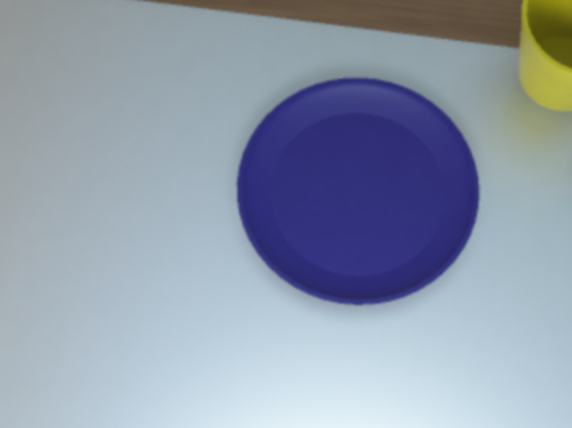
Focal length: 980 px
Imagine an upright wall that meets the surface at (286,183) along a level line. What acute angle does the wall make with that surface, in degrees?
approximately 90 degrees

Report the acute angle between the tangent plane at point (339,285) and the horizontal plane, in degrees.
approximately 24 degrees

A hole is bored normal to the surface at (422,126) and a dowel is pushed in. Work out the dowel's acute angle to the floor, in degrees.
approximately 68 degrees

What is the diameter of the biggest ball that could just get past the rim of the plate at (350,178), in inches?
approximately 6.3 inches

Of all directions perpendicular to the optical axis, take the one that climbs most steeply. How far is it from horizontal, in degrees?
approximately 19 degrees

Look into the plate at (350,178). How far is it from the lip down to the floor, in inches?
approximately 0.4 inches

